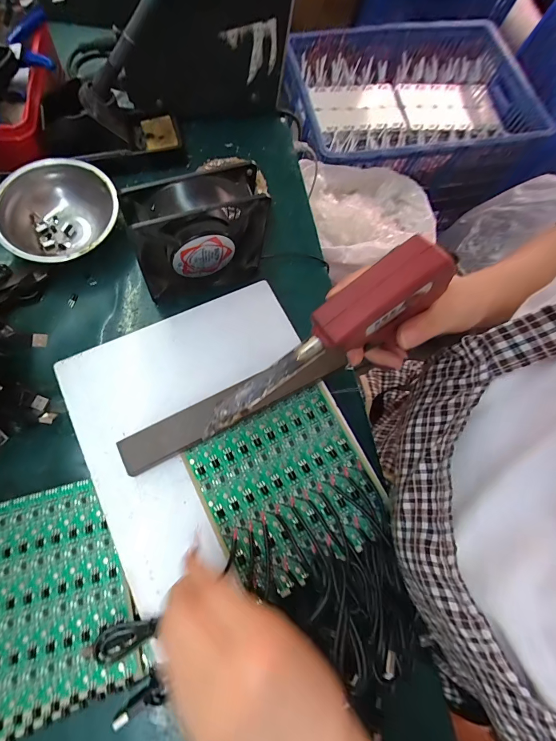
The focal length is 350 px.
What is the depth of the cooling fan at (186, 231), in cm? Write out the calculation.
Opposite edges: (129, 236), (270, 199)
Real size: about 14.0 cm
Apparent size = sqrt((270 - 129)^2 + (236 - 199)^2) = 146 px
Distance = focal length * real size / apparent size = 350 * 14.0 / 146 = 33.6 cm
